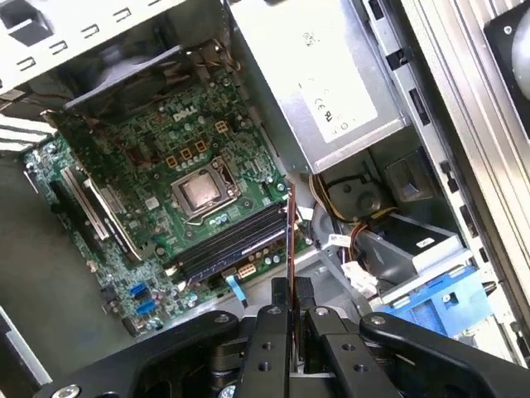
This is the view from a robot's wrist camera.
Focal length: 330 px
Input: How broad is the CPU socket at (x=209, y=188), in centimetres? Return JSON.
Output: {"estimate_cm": 6.6}
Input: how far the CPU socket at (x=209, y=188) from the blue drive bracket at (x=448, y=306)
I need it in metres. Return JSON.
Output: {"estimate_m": 0.256}
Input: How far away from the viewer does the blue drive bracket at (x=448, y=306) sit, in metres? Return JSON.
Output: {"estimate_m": 0.247}
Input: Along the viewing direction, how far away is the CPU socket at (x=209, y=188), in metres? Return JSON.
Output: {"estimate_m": 0.370}
